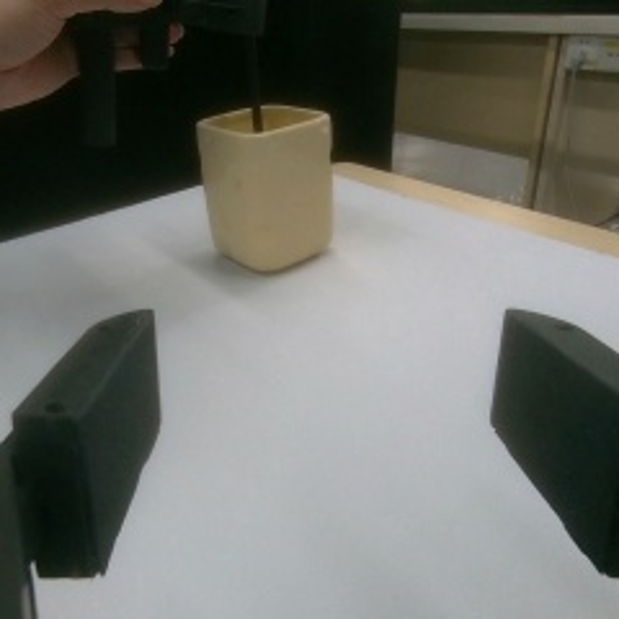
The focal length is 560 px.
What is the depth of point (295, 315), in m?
0.388
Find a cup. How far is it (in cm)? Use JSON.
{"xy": [266, 171], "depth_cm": 39.7}
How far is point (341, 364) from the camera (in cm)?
33.7
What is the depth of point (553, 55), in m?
1.573
